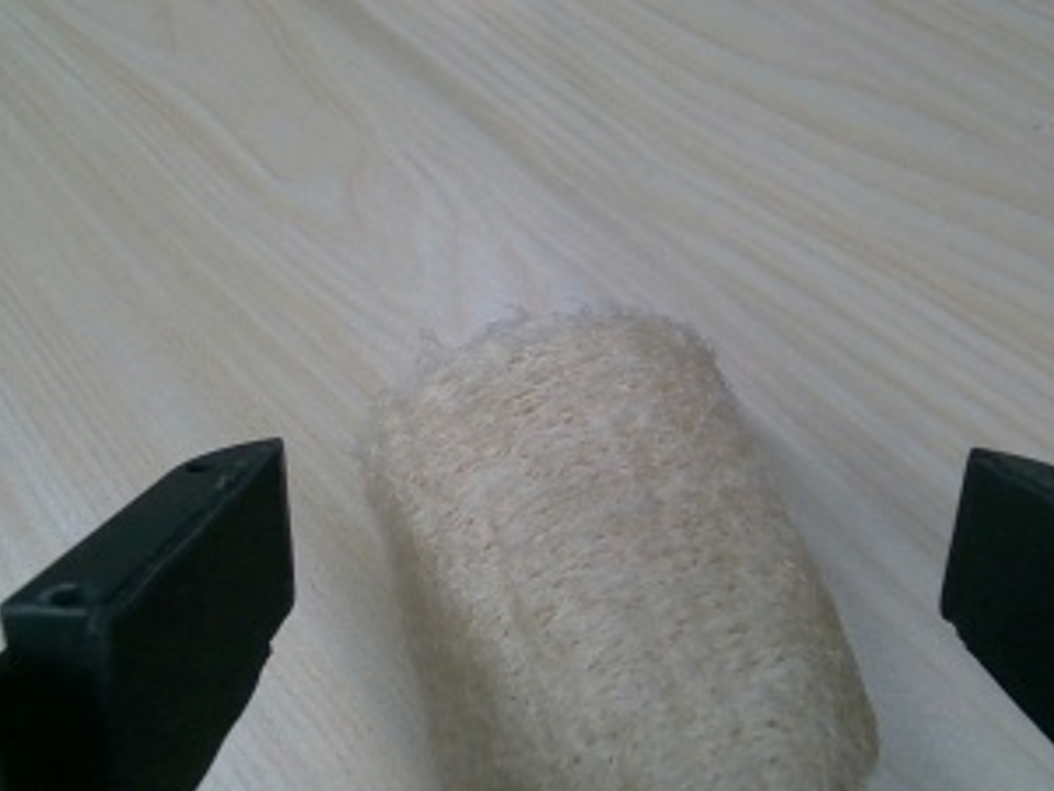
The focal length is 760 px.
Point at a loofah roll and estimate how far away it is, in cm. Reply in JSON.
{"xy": [649, 708], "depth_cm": 8.7}
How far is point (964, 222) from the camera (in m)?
0.196
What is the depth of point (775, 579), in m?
0.099
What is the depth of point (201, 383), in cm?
18.0
